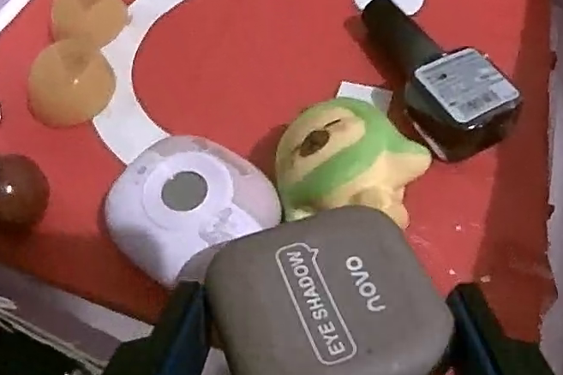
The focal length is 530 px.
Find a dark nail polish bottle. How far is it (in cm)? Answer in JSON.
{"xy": [446, 81], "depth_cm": 17.9}
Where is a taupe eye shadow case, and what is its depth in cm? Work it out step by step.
Position in the image: (326, 321)
Edges: (227, 363), (427, 270)
Apparent span = √((427 - 227)² + (363 - 270)²) = 221 px
Physical span ≈ 4.7 cm
Depth = focal length · physical span / apparent span = 530 · 4.7 / 221 = 11.3 cm
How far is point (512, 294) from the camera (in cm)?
15.5
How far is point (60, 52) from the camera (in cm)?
18.9
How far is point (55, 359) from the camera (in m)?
0.14
